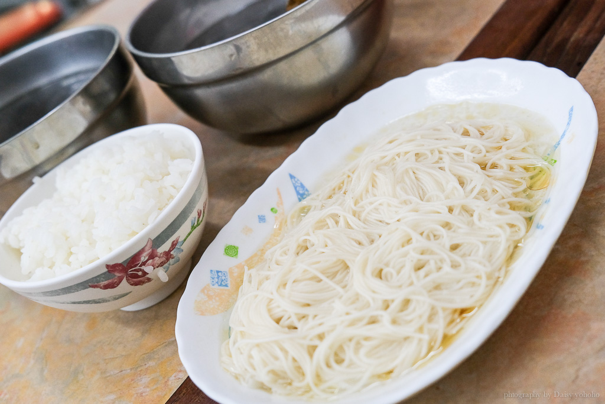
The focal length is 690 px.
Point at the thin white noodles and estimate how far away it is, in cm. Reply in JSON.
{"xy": [385, 260], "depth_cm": 30.0}
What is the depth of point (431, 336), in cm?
27.3
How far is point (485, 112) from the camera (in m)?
0.364
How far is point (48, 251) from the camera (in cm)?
32.6
